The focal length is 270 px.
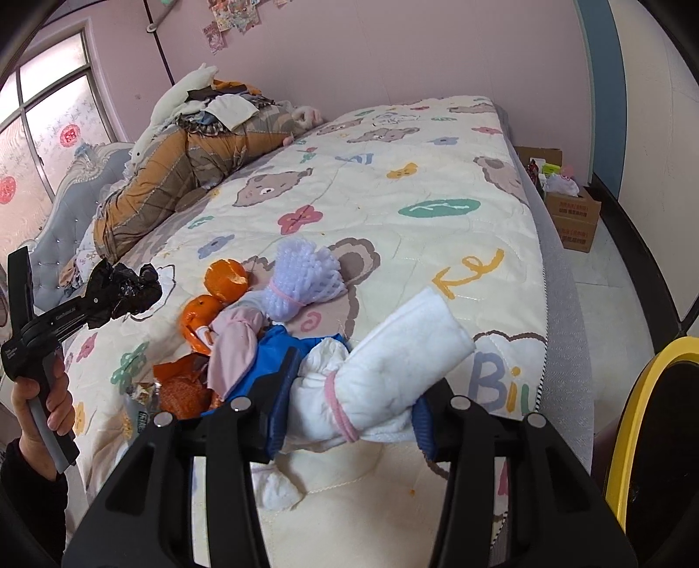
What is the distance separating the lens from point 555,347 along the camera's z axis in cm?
17.5

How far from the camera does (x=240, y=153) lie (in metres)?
1.118

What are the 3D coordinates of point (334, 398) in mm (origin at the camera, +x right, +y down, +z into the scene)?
(-6, 40, 87)

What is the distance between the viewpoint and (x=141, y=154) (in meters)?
1.010

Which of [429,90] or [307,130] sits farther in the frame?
[307,130]

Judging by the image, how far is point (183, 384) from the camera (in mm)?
171

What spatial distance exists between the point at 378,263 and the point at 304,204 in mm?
265

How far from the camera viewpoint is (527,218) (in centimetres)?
28.5

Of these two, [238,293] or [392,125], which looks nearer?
[238,293]

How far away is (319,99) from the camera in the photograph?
1.409 metres

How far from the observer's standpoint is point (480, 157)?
43.4cm

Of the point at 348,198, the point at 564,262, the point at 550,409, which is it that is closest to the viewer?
the point at 550,409

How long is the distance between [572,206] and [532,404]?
109.0 centimetres

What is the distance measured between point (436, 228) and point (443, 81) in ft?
4.460

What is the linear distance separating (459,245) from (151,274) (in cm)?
35.4

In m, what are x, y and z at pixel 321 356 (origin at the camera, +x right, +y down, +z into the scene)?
(-0.013, 0.031, 0.109)

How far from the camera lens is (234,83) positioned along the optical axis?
1169mm

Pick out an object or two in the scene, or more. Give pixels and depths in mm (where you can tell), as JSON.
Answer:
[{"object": "cardboard box", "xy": [568, 209], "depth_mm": 807}, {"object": "pink cloth", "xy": [234, 345], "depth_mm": 196}, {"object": "lilac foam net", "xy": [306, 277]}, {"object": "blue bag", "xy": [271, 362], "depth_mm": 184}, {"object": "yellow-rimmed bin", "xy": [647, 428]}, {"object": "orange wrapper", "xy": [179, 386], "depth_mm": 166}]
